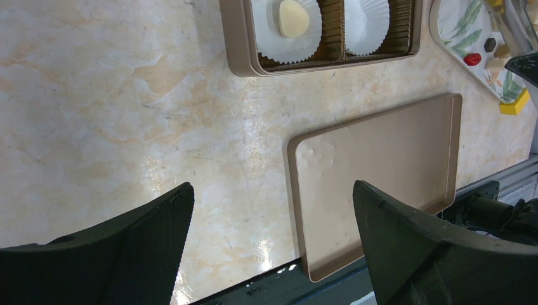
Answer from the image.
I need to move sideways to line up with the leaf-print tray @ (460,19), and the move is 275 millimeters right.
Measured left/right from the fingertips, the brown box @ (249,63) sits 20 millimeters left.
The z-distance from the camera to the leaf-print tray @ (460,19) is 399 millimeters.
The gripper's remaining advance to be level with the brown box @ (249,63) is 117 millimeters.
